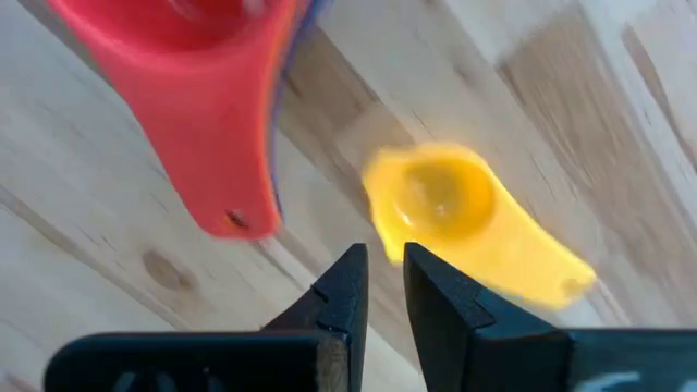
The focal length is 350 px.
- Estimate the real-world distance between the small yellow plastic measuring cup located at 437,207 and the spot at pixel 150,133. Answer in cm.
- around 11.8 cm
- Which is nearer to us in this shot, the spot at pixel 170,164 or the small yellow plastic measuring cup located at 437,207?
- the spot at pixel 170,164
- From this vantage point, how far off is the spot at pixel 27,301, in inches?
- around 8.4 in
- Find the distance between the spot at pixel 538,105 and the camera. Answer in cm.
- around 15.2 cm
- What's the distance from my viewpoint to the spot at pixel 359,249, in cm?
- around 9.8 cm
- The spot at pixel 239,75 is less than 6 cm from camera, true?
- nope
